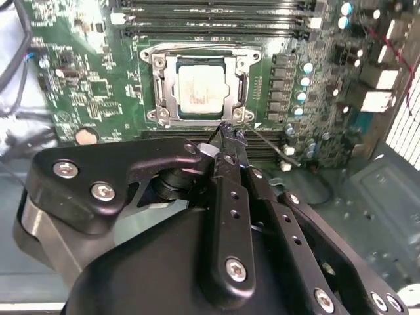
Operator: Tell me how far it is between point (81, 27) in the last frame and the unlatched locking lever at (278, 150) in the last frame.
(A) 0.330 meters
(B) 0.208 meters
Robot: B
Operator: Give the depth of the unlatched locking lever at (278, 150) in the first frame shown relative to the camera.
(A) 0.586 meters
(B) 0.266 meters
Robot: B
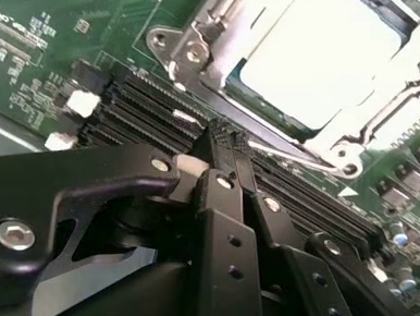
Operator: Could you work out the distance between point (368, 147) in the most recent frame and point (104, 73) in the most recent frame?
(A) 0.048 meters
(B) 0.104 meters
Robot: B
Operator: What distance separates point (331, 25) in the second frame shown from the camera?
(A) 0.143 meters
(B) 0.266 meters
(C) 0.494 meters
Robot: A
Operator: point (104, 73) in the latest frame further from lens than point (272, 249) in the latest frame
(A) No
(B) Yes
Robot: B
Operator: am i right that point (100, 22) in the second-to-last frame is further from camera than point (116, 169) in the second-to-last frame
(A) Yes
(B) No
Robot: A
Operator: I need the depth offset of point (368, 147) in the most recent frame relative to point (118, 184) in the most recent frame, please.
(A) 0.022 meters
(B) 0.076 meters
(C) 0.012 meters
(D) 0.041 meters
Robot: B
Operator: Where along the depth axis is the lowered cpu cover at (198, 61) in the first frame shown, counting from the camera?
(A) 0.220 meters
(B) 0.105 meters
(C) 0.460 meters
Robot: A
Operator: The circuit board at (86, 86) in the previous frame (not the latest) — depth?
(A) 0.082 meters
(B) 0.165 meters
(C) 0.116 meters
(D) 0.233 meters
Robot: D
